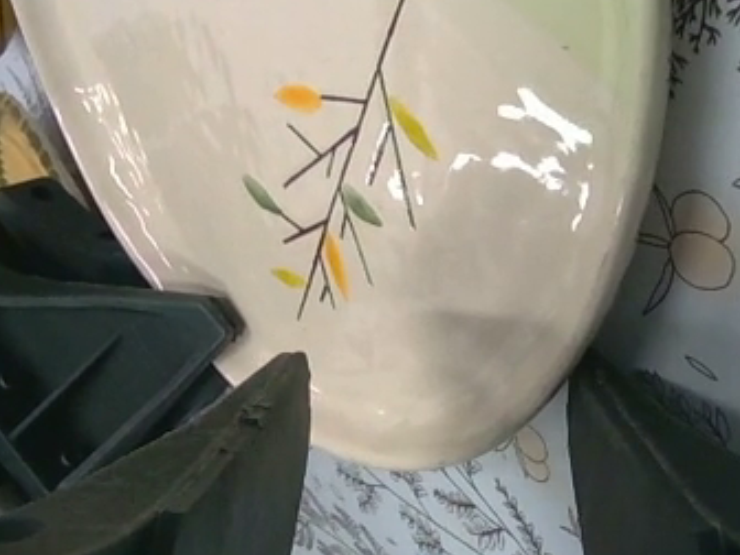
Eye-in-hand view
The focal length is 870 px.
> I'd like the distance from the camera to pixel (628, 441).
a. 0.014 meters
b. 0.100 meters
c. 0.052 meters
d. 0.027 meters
b. 0.100 meters
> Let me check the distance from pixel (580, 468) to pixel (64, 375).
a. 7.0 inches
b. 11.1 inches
a. 7.0 inches
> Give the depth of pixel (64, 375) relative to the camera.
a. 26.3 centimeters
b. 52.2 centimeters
a. 26.3 centimeters
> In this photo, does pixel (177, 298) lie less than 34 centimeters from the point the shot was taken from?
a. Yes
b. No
a. Yes
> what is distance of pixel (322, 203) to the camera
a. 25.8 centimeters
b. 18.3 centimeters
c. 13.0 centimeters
b. 18.3 centimeters
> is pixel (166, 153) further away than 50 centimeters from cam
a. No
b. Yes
a. No
